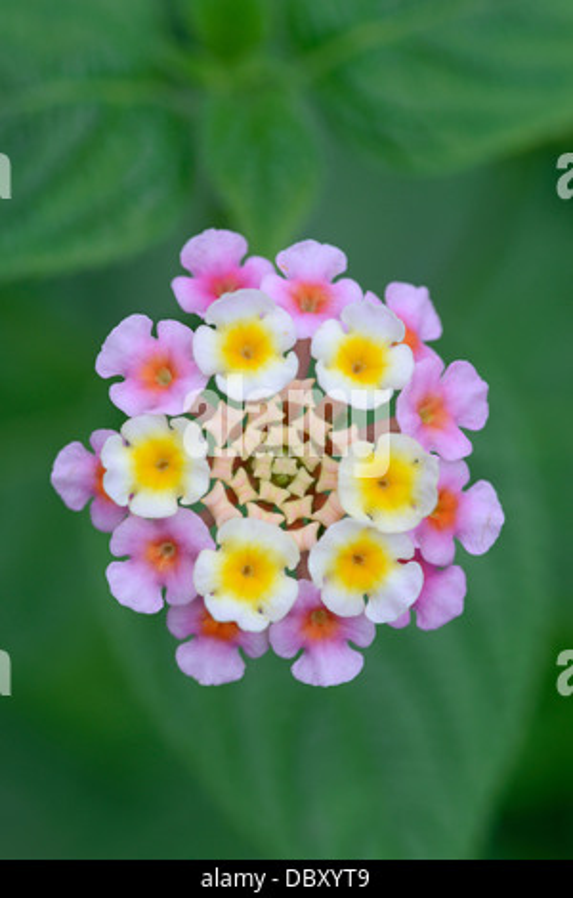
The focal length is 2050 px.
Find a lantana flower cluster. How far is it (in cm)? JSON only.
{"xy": [285, 463], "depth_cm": 14.4}
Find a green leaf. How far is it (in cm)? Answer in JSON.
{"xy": [373, 723], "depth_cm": 18.0}
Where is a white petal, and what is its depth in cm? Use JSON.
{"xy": [260, 537], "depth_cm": 14.0}
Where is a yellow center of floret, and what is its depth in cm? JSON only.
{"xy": [249, 572], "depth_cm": 14.1}
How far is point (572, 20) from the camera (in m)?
0.175
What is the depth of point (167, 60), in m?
0.177
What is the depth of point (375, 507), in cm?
14.0
